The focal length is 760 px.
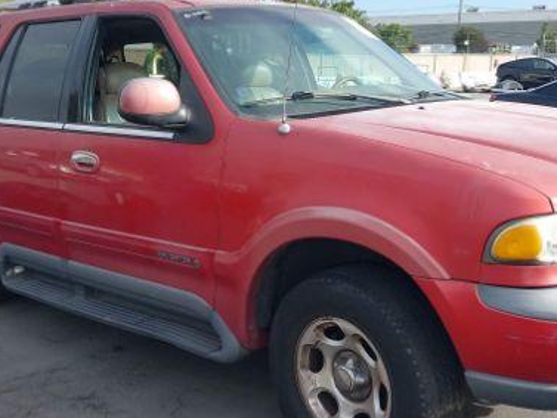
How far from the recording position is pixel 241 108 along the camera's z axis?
3.39 metres

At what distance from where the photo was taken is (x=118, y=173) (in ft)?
12.4

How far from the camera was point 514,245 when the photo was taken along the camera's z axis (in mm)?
2460

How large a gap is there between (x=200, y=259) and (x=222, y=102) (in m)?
0.71

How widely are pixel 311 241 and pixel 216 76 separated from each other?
95 cm

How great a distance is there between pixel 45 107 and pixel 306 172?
2.04 meters

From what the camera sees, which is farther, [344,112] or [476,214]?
[344,112]

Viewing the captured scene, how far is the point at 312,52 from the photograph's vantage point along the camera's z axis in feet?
13.1

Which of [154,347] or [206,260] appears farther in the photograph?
[154,347]

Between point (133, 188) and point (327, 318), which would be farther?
point (133, 188)

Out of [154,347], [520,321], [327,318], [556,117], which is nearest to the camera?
[520,321]

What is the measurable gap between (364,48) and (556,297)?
224cm

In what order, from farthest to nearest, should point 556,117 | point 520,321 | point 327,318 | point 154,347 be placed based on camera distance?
point 154,347 → point 556,117 → point 327,318 → point 520,321

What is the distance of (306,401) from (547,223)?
1265mm

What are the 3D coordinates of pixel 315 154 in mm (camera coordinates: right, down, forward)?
(146, -215, 2978)

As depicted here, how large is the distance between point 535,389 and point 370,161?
988 mm

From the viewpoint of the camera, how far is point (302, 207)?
9.73ft

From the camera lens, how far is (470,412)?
3.53 m

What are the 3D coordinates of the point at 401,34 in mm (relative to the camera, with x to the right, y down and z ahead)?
(7918, -11256, 48455)

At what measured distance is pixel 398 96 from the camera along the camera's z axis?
12.6 feet

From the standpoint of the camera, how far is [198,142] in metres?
3.41

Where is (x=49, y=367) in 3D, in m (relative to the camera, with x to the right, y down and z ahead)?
(-1.28, 0.89, 4.33)

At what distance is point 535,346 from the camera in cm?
242
